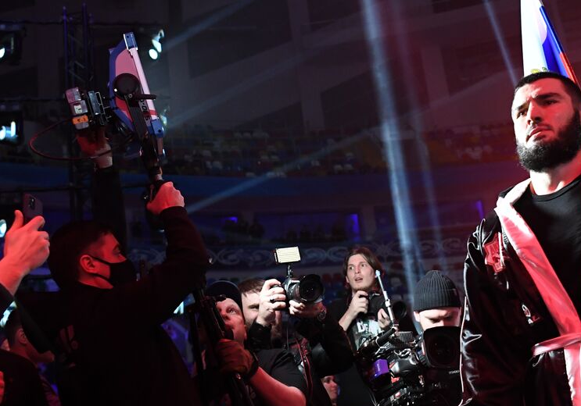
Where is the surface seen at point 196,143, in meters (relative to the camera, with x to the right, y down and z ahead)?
(-2.63, -1.67, 21.42)

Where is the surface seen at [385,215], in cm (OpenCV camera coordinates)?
(290, 38, 2288)

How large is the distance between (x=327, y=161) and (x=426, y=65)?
5.12 m

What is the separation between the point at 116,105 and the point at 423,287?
1863mm

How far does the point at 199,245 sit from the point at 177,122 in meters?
20.7

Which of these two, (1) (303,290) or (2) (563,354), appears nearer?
(2) (563,354)

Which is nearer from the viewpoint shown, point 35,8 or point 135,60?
point 135,60

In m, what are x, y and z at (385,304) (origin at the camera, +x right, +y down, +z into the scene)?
(0.47, 0.51, 3.72)

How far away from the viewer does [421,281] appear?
3.89m

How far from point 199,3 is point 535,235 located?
22.9 m

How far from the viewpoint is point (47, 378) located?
215 inches

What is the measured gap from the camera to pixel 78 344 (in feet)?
8.12

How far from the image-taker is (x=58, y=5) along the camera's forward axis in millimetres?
22640

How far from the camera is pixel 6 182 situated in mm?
18027

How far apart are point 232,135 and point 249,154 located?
1.04m

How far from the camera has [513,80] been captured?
23.3 meters

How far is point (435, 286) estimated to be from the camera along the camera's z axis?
3825 mm

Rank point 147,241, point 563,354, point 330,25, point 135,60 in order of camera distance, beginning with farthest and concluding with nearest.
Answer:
point 330,25 > point 147,241 > point 135,60 > point 563,354

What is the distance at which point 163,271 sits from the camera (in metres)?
2.49

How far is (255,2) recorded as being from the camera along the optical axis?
961 inches

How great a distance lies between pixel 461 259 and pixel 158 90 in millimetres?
9838

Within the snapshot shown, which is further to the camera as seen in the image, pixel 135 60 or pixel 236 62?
pixel 236 62

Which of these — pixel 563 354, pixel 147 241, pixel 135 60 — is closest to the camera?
pixel 563 354
